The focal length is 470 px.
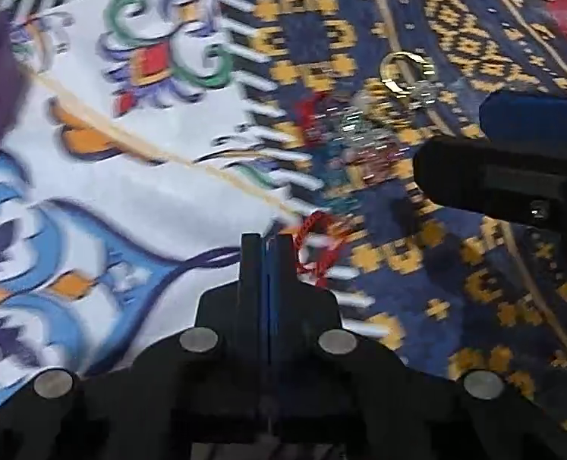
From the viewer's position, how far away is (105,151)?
12.7 centimetres

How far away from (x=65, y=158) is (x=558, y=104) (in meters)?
0.14

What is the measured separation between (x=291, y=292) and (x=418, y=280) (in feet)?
0.17

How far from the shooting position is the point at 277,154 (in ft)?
0.47

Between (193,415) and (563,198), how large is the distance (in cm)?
8.4

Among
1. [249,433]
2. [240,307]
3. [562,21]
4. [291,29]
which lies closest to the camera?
[249,433]

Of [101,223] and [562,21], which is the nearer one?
[101,223]

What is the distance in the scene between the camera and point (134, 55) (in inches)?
5.49

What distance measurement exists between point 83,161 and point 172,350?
0.07 meters

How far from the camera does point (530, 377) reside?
0.426 feet

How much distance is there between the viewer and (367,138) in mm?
155

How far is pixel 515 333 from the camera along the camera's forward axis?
0.14 metres

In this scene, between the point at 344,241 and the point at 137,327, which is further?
the point at 344,241

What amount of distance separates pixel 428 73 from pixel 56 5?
0.485ft

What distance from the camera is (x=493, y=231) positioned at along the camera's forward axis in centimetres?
15.2

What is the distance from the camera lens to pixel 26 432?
60 millimetres

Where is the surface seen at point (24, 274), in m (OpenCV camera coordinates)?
(-0.064, 0.014, 0.105)

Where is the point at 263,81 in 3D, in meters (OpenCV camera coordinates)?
(-0.007, -0.050, 0.153)

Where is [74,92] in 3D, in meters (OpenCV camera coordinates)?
(-0.068, -0.042, 0.135)

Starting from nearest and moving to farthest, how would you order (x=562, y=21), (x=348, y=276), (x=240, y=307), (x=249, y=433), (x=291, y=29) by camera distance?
1. (x=249, y=433)
2. (x=240, y=307)
3. (x=348, y=276)
4. (x=291, y=29)
5. (x=562, y=21)

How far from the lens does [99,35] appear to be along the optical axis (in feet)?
0.45

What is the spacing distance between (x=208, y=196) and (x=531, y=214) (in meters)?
0.09
